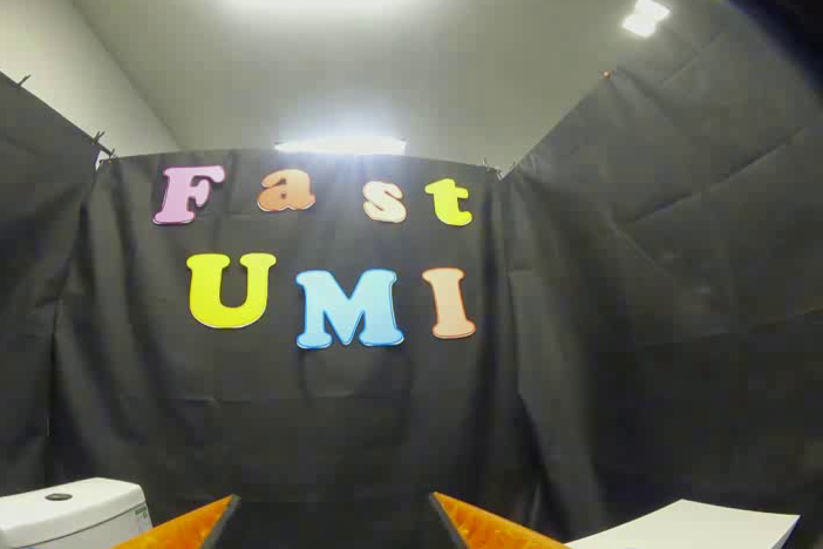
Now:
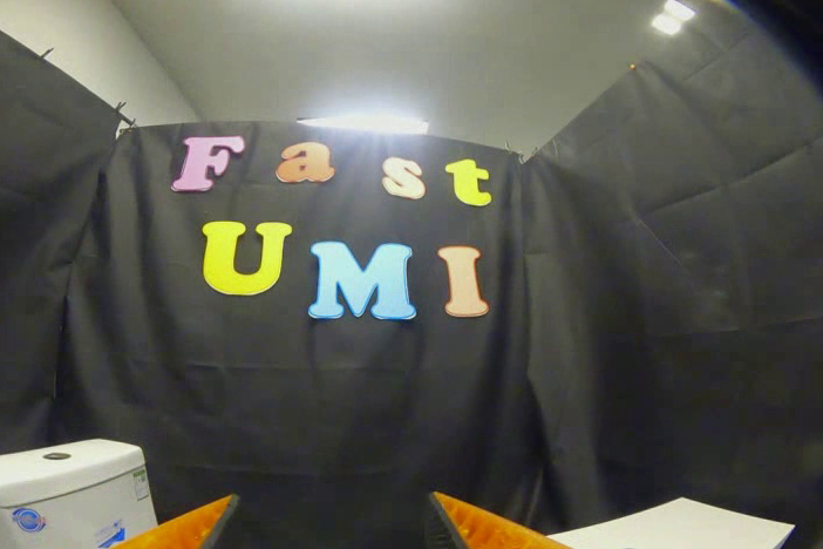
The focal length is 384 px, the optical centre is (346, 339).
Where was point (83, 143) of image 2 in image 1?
[64, 175]
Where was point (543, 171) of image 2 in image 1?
[521, 187]
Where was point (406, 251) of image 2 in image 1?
[390, 276]
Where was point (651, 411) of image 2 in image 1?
[644, 419]
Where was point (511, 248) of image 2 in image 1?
[494, 266]
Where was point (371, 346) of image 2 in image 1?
[360, 373]
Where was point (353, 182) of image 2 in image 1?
[334, 208]
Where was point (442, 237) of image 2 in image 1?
[425, 259]
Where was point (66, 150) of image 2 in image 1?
[46, 183]
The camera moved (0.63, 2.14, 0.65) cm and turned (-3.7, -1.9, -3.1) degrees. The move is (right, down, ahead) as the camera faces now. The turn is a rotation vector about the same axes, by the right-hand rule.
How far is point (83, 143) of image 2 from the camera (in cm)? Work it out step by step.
Same point in image 1: (64, 175)
Lens distortion: too large to triangulate
Estimated depth ≈ 119.6 cm
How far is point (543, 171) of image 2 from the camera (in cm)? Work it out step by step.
Same point in image 1: (521, 187)
Lens distortion: too large to triangulate
Estimated depth ≈ 130.0 cm
